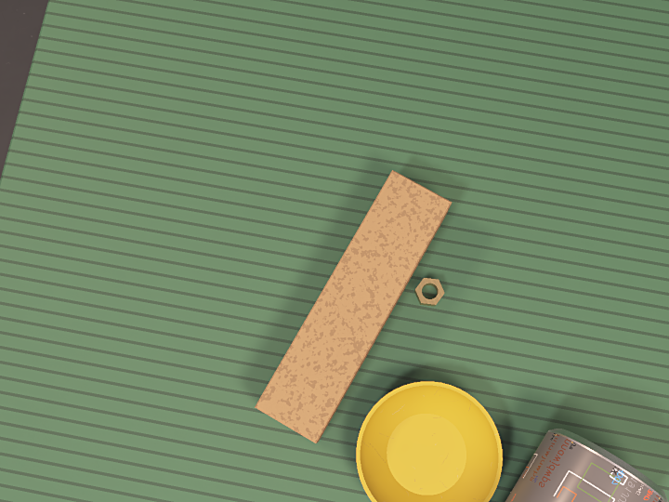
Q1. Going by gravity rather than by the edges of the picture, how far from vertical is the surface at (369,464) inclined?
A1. Approx. 41°.

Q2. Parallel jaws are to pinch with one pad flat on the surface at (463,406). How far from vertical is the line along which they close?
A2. Approx. 49°.

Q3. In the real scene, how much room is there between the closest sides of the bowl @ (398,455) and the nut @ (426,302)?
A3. Approx. 0.05 metres.

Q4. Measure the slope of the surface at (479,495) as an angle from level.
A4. Approx. 54°.

